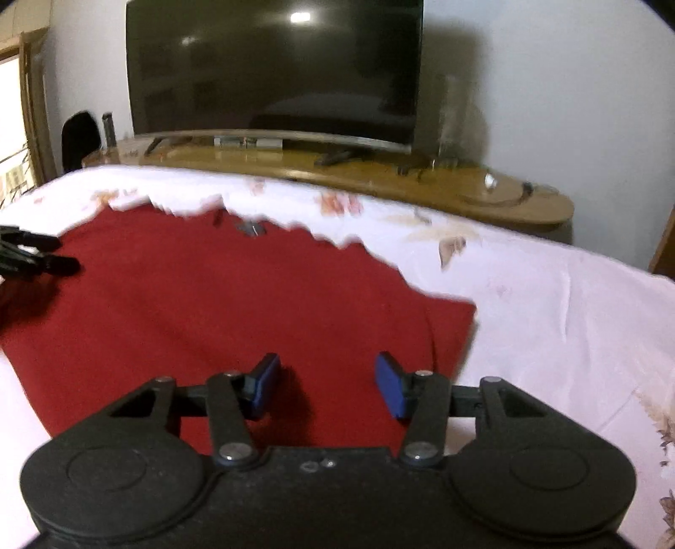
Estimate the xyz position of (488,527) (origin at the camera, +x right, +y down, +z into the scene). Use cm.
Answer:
(2.5, 3.8, 3.5)

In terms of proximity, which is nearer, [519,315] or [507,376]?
[507,376]

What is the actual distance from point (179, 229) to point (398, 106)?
637 mm

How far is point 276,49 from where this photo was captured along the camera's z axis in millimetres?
685

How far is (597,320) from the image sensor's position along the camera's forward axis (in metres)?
0.220

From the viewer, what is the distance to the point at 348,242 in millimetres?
273

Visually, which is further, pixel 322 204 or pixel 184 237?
pixel 322 204

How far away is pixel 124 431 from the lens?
2.17 inches

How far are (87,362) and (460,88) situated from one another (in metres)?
0.948

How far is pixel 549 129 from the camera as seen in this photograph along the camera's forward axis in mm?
713

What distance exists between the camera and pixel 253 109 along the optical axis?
82.9 centimetres

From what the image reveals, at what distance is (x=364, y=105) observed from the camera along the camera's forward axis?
0.710 meters

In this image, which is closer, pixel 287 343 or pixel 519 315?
pixel 287 343

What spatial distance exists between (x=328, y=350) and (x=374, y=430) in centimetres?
6.2

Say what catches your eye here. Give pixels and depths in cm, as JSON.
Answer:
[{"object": "low wooden TV stand", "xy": [422, 186], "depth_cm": 69.0}, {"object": "large dark television", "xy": [274, 72], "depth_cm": 73.5}]

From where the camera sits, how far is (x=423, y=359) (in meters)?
0.172

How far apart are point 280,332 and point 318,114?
2.521 ft

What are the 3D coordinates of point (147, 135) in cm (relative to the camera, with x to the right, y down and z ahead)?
(-78.5, -65.0, 104.8)
